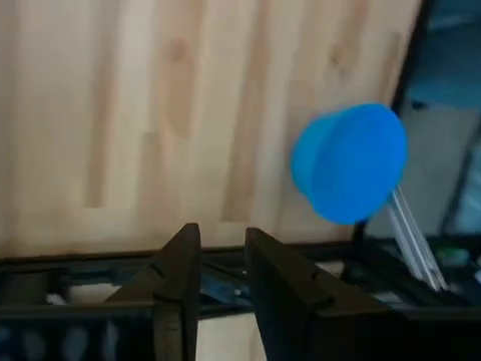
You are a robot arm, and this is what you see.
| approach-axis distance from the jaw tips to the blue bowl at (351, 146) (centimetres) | 23.9 |
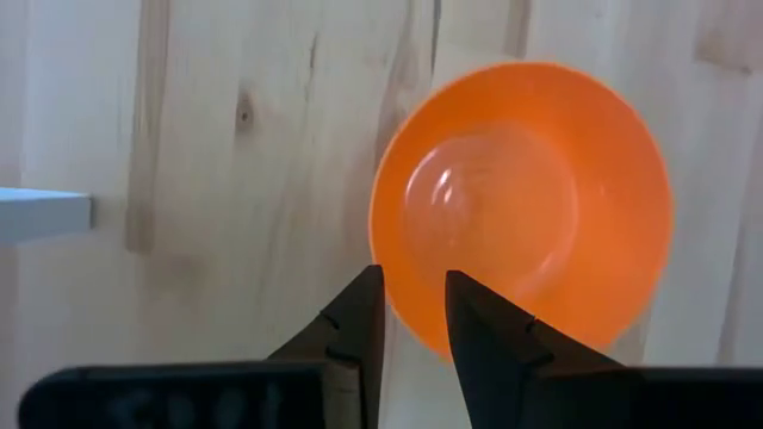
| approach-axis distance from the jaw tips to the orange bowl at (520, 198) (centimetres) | 8.4 |
